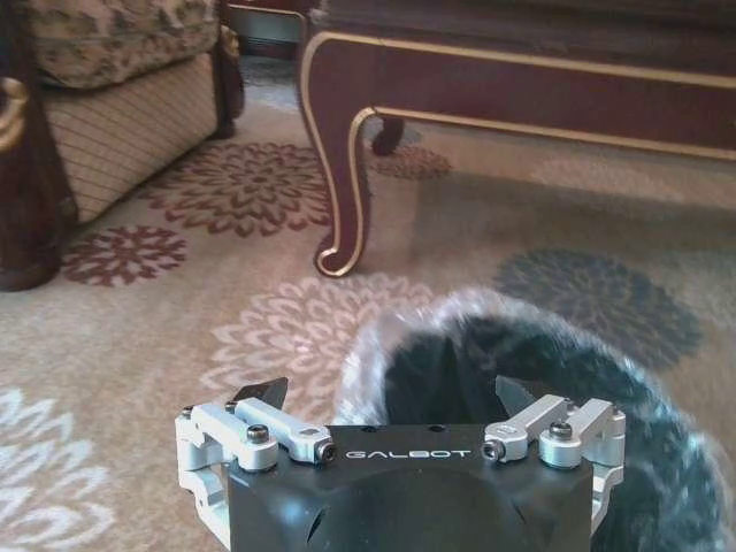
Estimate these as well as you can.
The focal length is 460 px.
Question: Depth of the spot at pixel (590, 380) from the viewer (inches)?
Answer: Maybe 13.1 inches.

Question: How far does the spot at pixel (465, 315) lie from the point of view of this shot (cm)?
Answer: Approximately 35.4 centimeters.

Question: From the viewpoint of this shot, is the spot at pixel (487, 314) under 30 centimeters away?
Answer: No.

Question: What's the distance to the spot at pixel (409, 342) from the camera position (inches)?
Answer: About 13.1 inches from the camera.

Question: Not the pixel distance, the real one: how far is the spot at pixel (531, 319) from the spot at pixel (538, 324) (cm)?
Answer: Looks like 0.7 centimeters.

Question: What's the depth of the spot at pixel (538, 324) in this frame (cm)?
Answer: The depth is 35.8 centimeters.

